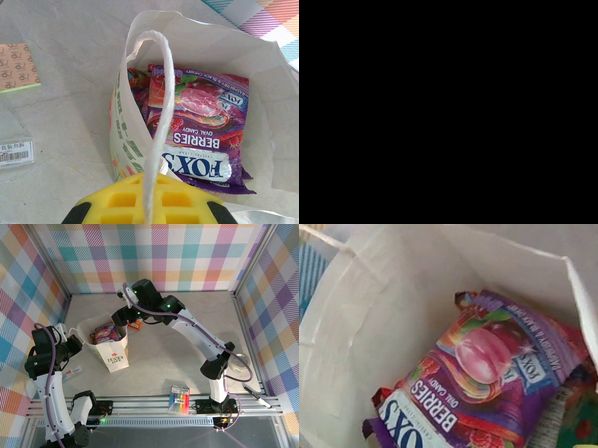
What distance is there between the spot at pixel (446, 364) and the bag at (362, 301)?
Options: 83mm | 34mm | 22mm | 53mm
83mm
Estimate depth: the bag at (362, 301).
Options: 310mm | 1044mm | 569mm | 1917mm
310mm
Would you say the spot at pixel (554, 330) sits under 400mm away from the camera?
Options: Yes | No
Yes
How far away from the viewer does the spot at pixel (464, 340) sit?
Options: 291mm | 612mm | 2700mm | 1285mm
291mm
